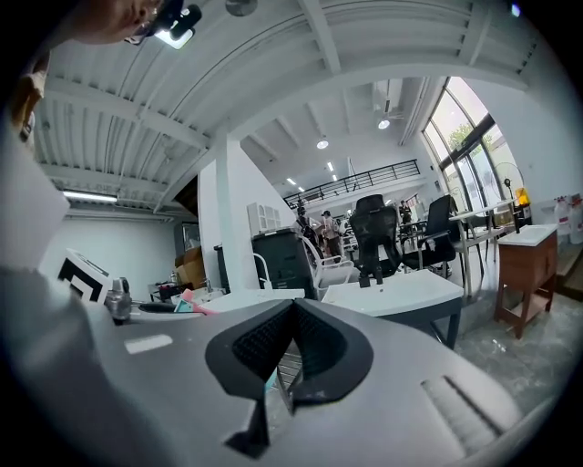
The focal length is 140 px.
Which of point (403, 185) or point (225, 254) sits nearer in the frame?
point (225, 254)

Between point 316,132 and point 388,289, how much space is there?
22.432 feet

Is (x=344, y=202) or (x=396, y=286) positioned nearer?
(x=396, y=286)

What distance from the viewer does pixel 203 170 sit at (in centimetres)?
202.7

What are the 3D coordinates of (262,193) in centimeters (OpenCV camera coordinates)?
(-81.8, -103.0, 365.1)

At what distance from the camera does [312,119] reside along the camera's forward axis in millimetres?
4646

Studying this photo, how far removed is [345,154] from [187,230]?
6517mm

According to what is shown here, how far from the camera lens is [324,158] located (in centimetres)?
587.7

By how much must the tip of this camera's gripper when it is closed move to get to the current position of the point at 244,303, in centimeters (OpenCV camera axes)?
(-34.0, 46.8, 79.0)

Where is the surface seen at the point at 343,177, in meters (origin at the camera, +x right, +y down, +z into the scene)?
(2.424, -2.545, 6.014)

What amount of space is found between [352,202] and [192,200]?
5880mm

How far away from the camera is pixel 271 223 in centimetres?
324.2

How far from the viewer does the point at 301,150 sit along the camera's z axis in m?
6.193

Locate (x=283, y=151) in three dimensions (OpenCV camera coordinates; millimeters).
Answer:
(-451, -4076, 6460)

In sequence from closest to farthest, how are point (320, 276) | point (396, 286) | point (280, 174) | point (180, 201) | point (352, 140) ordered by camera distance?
point (396, 286) < point (320, 276) < point (180, 201) < point (352, 140) < point (280, 174)

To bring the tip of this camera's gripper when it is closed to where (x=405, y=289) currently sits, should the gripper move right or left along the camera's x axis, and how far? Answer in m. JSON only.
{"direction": "right", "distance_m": 0.603}

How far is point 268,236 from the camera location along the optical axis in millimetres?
1447

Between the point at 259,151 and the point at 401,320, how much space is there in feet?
24.889

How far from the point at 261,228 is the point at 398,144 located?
6.600m

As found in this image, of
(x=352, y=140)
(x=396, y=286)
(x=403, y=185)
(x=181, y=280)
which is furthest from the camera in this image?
(x=352, y=140)

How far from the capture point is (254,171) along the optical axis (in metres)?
3.518

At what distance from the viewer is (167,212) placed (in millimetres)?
2883

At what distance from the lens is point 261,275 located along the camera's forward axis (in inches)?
57.36

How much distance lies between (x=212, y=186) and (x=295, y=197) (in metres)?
5.415

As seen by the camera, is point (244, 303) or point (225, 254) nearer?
point (244, 303)

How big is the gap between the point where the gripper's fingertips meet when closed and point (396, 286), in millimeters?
834

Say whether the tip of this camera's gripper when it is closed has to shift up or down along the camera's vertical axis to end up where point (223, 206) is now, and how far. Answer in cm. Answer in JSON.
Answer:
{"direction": "up", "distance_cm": 30.9}
